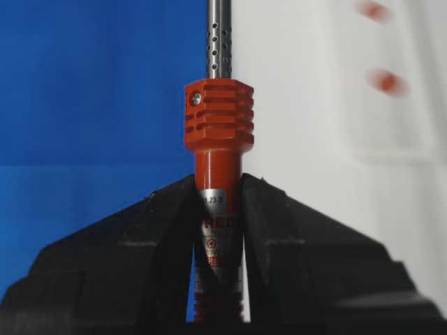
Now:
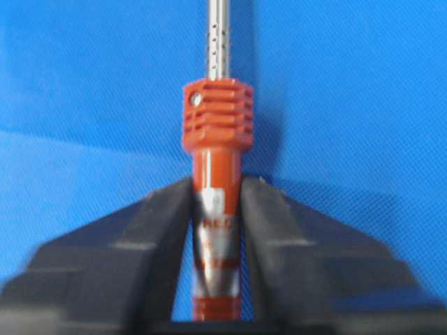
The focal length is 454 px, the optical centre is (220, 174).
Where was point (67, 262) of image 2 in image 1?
on the gripper
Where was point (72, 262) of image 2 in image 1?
on the gripper
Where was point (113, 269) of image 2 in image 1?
on the gripper
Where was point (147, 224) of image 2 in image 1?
on the gripper
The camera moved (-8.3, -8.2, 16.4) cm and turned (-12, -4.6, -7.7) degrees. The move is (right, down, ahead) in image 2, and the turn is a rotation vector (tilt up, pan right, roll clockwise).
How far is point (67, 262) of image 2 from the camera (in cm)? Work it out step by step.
In image 1: it moves with the camera, so can't triangulate
Depth: about 7.8 cm
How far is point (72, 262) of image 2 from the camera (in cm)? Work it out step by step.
In image 1: it moves with the camera, so can't triangulate
Depth: about 7.8 cm
